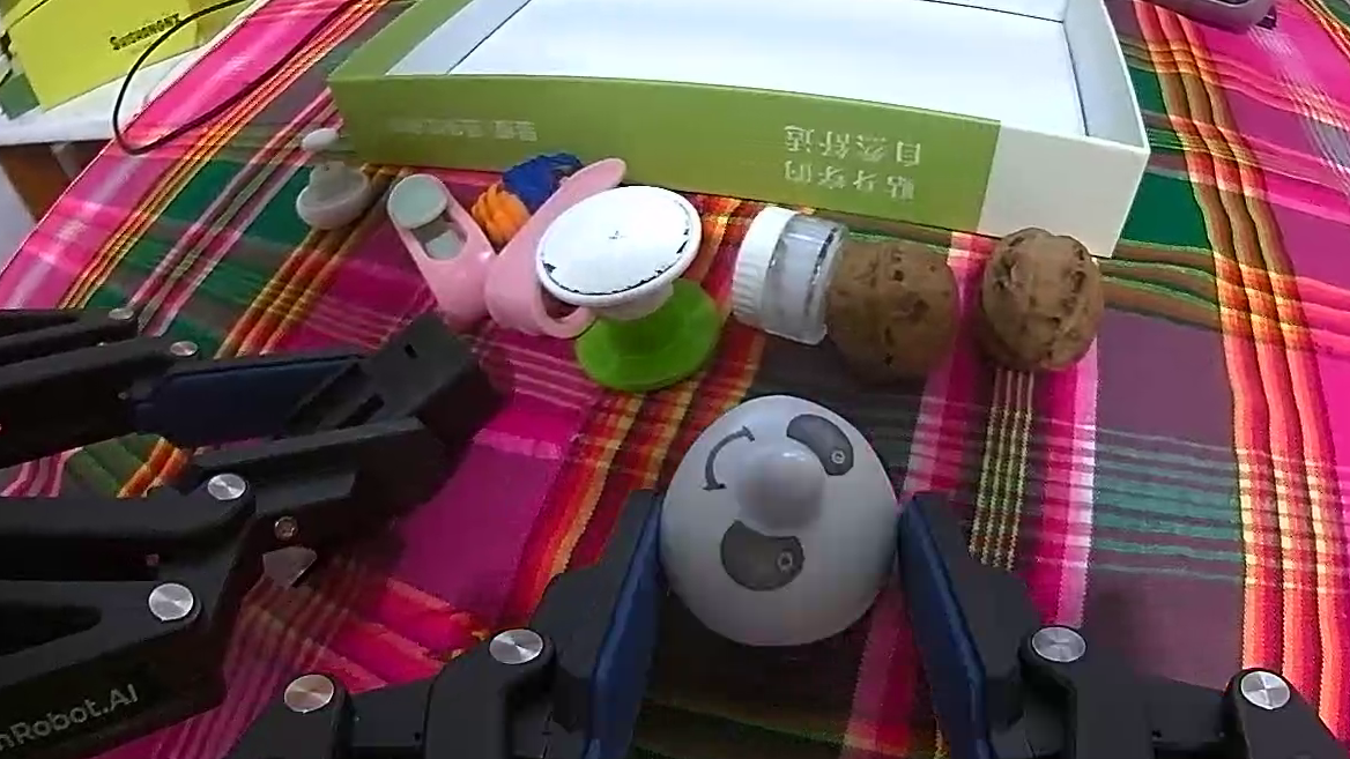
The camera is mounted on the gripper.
If something struck the green-and-white box located at (x=882, y=69) on its left as seen in the photo, would the green-and-white box located at (x=882, y=69) move toward the middle or the edge of the frame?
the edge
Which direction, right or left, would you tug the green-and-white box located at (x=882, y=69) to get it nearer the middle of the image?
left
